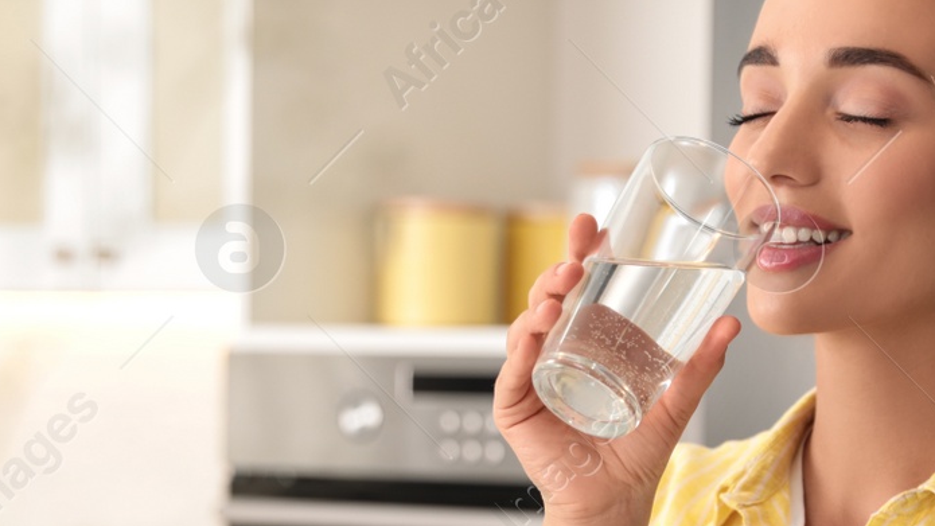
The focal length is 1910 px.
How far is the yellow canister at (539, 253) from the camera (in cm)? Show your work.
Endpoints: (521, 207), (514, 320)
True size ≈ 15.3 cm
Size in the image = √((521 − 514)² + (320 − 207)²) = 113 px
Distance = focal length × true size ÷ size in the image = 1910 × 15.3 ÷ 113 = 258.6 cm
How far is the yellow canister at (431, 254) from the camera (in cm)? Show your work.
Endpoints: (374, 262), (502, 262)
True size ≈ 16.8 cm
Size in the image = 502 − 374 = 128 px
Distance = focal length × true size ÷ size in the image = 1910 × 16.8 ÷ 128 = 250.7 cm
